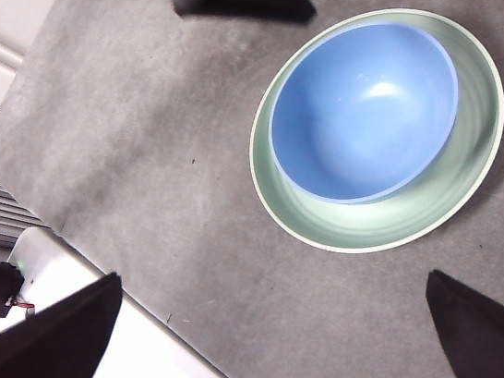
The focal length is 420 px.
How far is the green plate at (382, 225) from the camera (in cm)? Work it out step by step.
Real size: about 19.6 cm
Edges: (281, 226), (472, 35)
Size in the image = sqrt((472 - 281)^2 + (226 - 35)^2) = 270 px
Depth = focal length * real size / size in the image = 420 * 19.6 / 270 = 30.5 cm
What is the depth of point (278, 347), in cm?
33.1
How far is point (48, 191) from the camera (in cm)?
56.3
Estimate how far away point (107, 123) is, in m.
0.54
